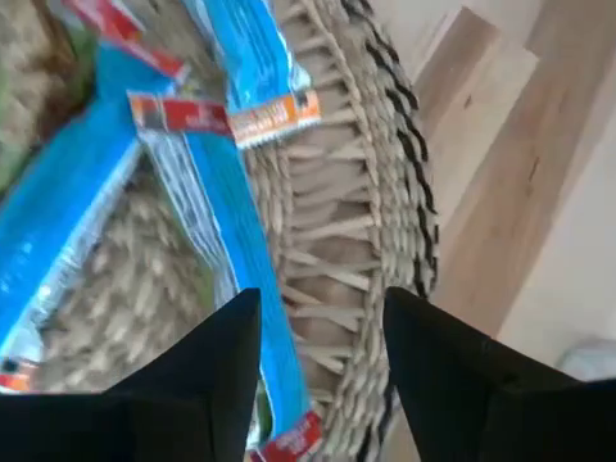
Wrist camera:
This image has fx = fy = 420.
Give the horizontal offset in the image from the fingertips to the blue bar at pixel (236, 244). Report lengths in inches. Left by 1.0 in.
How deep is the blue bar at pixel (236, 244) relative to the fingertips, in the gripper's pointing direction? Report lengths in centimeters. 3.6 cm.
